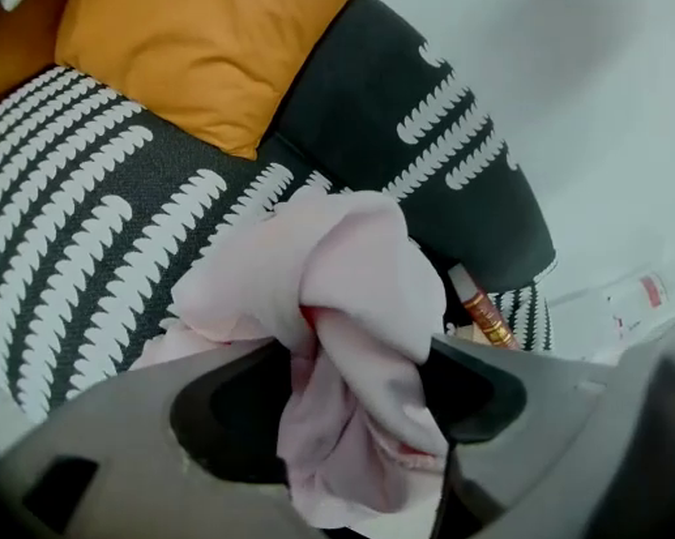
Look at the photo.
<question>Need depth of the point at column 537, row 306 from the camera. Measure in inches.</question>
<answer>18.4 inches</answer>
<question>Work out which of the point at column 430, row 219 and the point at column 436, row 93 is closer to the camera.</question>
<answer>the point at column 436, row 93</answer>
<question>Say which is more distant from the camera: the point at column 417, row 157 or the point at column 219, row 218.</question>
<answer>the point at column 417, row 157</answer>
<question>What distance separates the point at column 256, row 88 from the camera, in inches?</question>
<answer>7.3 inches</answer>
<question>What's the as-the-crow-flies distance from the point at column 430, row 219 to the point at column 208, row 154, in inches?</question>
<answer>17.0 inches</answer>
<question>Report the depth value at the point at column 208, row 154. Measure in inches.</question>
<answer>9.0 inches</answer>
